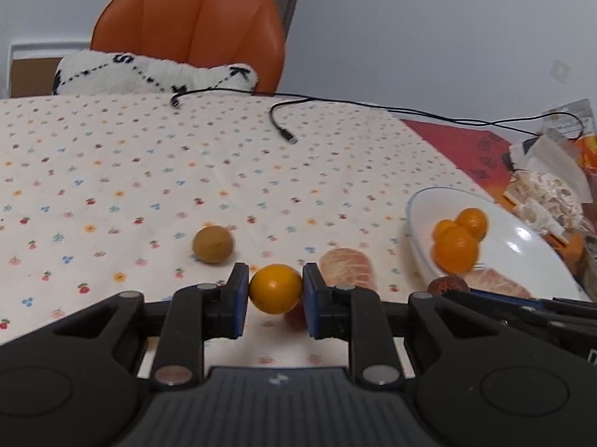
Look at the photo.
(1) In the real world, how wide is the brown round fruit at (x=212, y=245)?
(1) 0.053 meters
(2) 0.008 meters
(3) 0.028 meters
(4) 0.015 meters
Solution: (3) 0.028 meters
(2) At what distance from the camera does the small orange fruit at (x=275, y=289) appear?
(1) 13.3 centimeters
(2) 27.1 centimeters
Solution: (1) 13.3 centimeters
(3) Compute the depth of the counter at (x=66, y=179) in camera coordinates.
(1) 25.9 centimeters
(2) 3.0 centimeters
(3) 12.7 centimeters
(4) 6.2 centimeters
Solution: (1) 25.9 centimeters
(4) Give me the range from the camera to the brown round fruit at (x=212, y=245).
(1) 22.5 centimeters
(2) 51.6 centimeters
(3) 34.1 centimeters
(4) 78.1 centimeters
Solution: (1) 22.5 centimeters
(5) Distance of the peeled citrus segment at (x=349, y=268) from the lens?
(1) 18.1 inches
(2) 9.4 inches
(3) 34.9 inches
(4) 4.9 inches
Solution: (2) 9.4 inches
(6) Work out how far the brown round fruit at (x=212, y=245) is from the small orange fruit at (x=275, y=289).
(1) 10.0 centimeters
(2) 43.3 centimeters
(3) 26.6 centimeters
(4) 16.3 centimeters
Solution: (1) 10.0 centimeters
